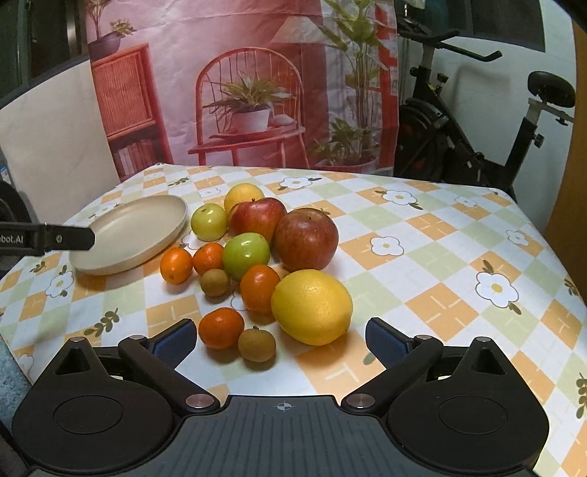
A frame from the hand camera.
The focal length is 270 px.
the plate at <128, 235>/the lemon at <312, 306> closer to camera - the lemon
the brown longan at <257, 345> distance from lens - 0.188 m
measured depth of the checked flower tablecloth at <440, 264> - 0.263 m
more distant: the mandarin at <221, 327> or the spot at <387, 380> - the mandarin at <221, 327>
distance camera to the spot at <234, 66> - 0.774 m
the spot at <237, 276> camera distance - 0.258 m
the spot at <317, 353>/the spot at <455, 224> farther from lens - the spot at <455, 224>
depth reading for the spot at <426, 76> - 0.933 m
